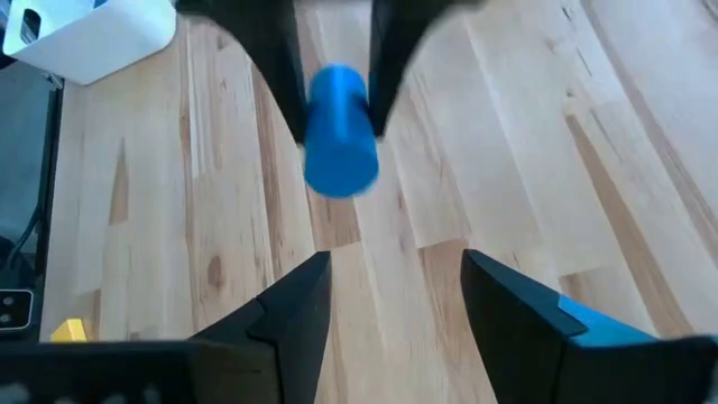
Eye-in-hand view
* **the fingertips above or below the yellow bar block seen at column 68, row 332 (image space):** above
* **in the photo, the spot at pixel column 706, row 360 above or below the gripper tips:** below
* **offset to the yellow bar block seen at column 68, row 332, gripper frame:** 324 mm left; 205 mm down; 211 mm forward
